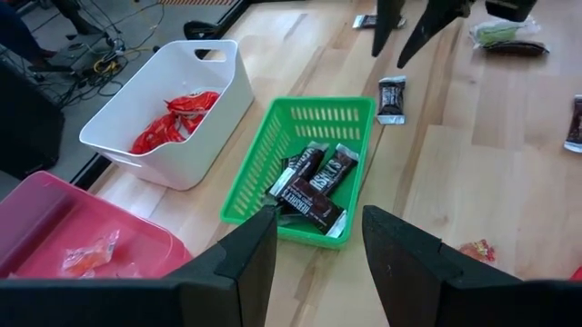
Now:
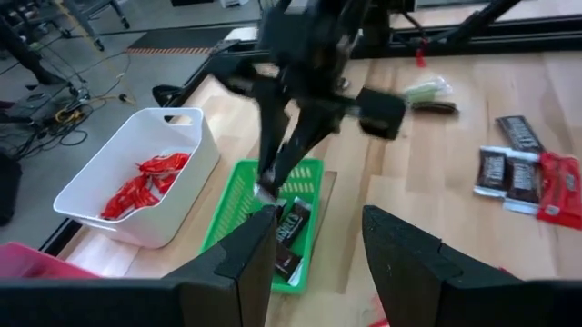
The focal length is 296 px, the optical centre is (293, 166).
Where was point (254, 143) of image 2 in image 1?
[293, 83]
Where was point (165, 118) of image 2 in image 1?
[196, 53]
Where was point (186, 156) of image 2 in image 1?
[217, 95]
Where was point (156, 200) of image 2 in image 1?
[184, 139]
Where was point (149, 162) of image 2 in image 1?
[178, 99]
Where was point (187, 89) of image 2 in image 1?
[221, 27]
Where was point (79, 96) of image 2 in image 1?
[115, 47]
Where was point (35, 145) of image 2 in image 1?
[76, 95]
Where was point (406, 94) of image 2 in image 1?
[477, 32]
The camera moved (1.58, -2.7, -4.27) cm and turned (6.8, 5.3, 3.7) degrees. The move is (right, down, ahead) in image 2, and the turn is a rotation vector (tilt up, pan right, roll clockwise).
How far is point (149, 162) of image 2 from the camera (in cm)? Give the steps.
In image 1: (178, 99)
Lens distortion: small
Without the rotation = (178, 99) rotated by (-6.8, -5.3, -3.7) degrees = (145, 142)
Shift in y = 142 − 162 = -20 px
Pixels from centre = 142 − 166 = -24 px
Depth = (focal length × move down − pixels from centre × move ahead) ÷ shift = (296 × (-2.7) − (-24) × (-4.27)) ÷ (-20) = (-799.2 − 102.48) ÷ (-20) = -901.68 ÷ (-20) = 45.1 cm
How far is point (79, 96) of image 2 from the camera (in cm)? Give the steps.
In image 1: (115, 47)
Lens distortion: small
Without the rotation = (115, 47) rotated by (-6.8, -5.3, -3.7) degrees = (77, 93)
Shift in y = 93 − 96 = -3 px, too small to triangulate
Estimated depth ≈ 289.8 cm
